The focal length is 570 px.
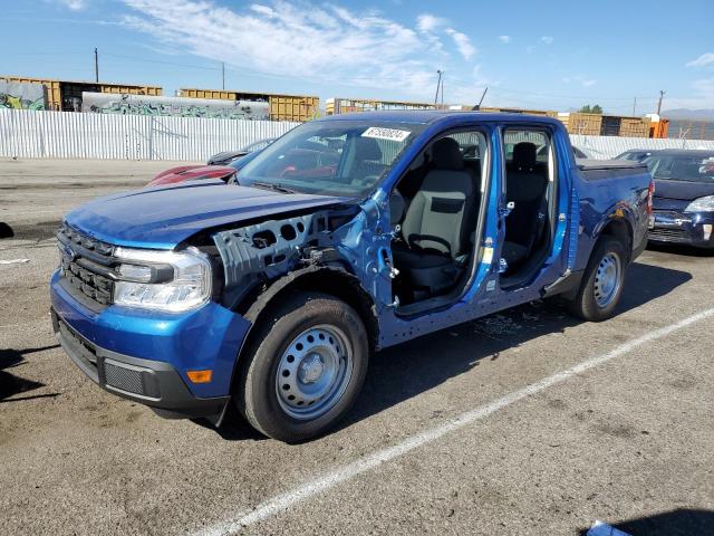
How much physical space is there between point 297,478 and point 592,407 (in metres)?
2.06

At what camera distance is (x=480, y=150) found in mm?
4215

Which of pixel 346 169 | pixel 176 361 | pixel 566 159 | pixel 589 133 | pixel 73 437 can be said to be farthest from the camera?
pixel 589 133

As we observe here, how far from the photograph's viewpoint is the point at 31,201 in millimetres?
12406

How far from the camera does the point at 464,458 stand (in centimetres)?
309

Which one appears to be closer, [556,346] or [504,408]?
[504,408]

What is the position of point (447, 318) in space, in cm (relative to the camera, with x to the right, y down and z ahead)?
(62, 35, 387)

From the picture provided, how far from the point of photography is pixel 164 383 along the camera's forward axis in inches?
103

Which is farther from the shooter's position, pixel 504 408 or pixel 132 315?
pixel 504 408

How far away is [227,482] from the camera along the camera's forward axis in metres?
2.80

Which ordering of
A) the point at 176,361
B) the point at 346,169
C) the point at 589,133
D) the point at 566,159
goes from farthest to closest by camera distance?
the point at 589,133 → the point at 566,159 → the point at 346,169 → the point at 176,361

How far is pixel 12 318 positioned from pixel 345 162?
3272 mm

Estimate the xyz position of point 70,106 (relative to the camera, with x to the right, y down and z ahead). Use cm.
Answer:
(-1815, -1023, 3600)

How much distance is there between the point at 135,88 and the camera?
125 ft

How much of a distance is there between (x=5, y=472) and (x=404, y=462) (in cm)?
201

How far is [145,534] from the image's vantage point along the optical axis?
2432mm

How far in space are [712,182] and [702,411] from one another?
6858 mm

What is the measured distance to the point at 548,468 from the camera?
9.92 feet

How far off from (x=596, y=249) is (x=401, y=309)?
97.5 inches

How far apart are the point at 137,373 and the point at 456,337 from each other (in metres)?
2.99

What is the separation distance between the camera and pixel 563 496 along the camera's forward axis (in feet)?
9.13

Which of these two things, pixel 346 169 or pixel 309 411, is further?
pixel 346 169

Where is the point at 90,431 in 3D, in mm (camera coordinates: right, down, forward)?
(-1507, 926, 3215)
